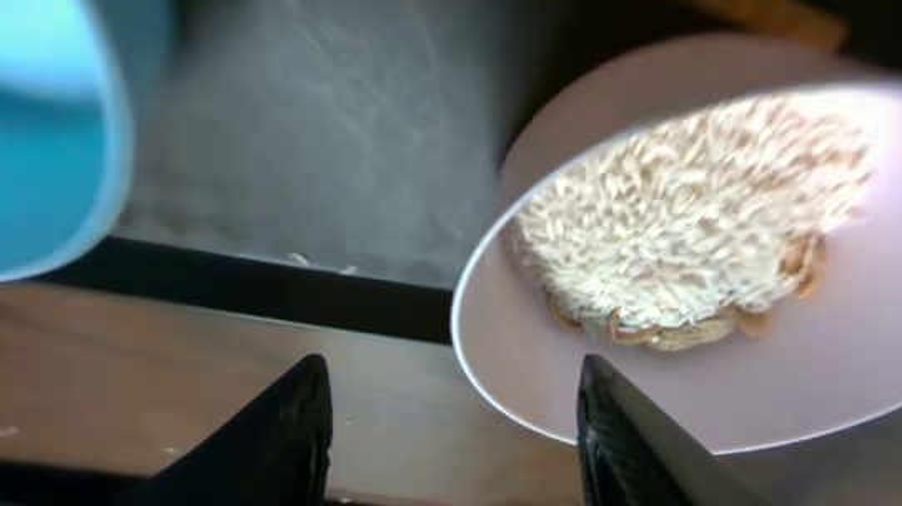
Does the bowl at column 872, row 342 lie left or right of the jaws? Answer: right
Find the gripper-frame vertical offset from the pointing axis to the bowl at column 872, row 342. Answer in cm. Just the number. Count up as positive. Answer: -2.7
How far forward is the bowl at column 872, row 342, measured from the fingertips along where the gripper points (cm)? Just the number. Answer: 5.1
